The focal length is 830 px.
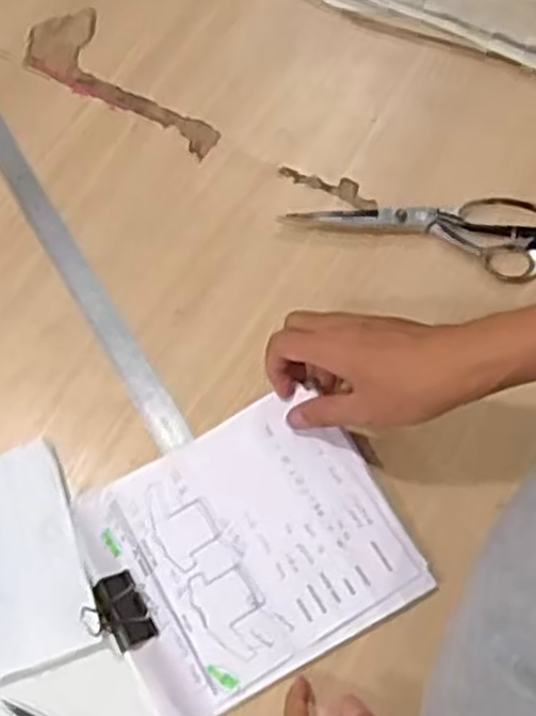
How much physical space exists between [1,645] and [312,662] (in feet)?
0.71

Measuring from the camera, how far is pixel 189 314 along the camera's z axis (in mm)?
691

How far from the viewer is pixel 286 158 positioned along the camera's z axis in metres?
0.75

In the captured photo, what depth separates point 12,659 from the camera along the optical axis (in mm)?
571

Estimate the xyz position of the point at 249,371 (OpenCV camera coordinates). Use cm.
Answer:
(-1.6, 1.0, 66.2)

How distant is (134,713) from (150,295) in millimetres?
320

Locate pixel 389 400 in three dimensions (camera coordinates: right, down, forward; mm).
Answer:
(78, 27, 568)

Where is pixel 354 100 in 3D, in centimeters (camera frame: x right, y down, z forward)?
(7.7, -23.7, 76.4)

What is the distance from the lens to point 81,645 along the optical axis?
1.911ft

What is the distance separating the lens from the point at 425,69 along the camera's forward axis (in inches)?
30.58

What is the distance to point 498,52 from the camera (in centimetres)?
79.1

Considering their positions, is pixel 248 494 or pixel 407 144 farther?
pixel 407 144

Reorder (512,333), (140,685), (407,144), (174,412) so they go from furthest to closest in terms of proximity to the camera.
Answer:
(407,144) > (174,412) > (140,685) > (512,333)

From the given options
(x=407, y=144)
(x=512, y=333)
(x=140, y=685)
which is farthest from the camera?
(x=407, y=144)

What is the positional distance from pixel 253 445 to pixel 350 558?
105 mm

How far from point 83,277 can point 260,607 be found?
305 millimetres

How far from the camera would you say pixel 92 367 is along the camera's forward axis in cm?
67.6

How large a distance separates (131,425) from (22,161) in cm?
27.5

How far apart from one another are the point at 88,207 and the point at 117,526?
0.29 meters

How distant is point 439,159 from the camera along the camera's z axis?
74.7 centimetres

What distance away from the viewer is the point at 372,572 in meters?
0.61

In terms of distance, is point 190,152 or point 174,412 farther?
point 190,152

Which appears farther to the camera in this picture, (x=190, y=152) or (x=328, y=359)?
(x=190, y=152)
